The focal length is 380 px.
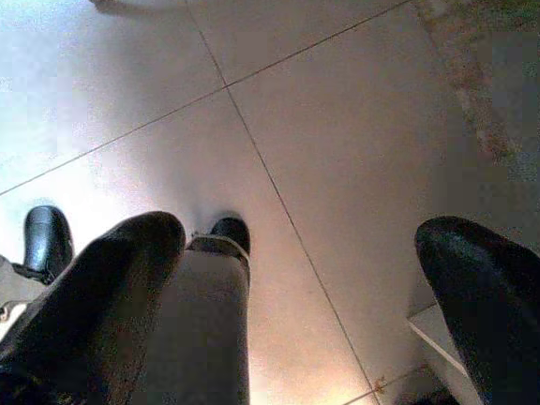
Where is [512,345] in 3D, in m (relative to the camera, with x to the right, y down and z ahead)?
(0.042, 0.025, 0.066)

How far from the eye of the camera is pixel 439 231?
0.091 metres

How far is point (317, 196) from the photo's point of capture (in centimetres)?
61.1

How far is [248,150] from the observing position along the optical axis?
60.5 cm

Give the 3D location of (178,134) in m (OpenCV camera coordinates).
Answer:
(-0.147, -0.109, 0.601)

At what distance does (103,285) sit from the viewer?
65 mm

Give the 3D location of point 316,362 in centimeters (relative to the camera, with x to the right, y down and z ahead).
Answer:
(7.7, 26.6, 63.5)

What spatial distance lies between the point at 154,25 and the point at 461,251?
62.8 centimetres

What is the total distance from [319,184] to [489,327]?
1.776ft

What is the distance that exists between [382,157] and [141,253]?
0.580 metres

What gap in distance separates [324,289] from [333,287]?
0.047ft

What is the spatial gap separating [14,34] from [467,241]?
0.736 metres

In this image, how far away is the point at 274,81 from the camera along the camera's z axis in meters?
0.599

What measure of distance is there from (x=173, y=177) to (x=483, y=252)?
1.860 ft

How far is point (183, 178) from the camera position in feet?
1.985

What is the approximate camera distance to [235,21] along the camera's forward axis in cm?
59.1

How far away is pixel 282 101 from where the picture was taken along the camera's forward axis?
1.971 ft

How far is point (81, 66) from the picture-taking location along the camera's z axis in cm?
59.3

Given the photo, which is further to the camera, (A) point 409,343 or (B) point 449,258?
(A) point 409,343

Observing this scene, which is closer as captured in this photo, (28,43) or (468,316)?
(468,316)
